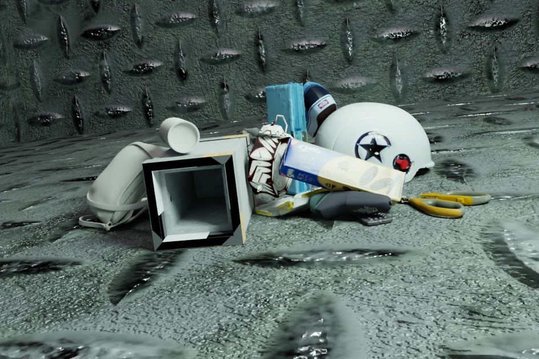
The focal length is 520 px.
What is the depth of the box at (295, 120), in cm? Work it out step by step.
Edge pixels: (283, 84), (295, 194)
Physical size parallel to the image plane ≈ 23.3 cm
Size in the image = √((295 - 283)² + (194 - 84)²) = 111 px
Depth = focal length · physical size / size in the image = 520 · 23.3 / 111 = 109.2 cm
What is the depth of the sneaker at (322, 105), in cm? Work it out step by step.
Edge pixels: (309, 81), (314, 136)
Physical size parallel to the image plane ≈ 13.2 cm
Size in the image = √((314 - 309)² + (136 - 81)²) = 55 px
Depth = focal length · physical size / size in the image = 520 · 13.2 / 55 = 124.8 cm
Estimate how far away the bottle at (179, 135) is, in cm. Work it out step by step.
Edge pixels: (159, 135), (199, 135)
Physical size parallel to the image plane ≈ 7.1 cm
Size in the image = 199 - 159 = 40 px
Depth = focal length · physical size / size in the image = 520 · 7.1 / 40 = 92.3 cm
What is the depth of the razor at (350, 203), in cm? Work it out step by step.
Edge pixels: (310, 207), (389, 198)
Physical size parallel to the image plane ≈ 13.2 cm
Size in the image = √((389 - 310)² + (207 - 198)²) = 80 px
Depth = focal length · physical size / size in the image = 520 · 13.2 / 80 = 85.8 cm
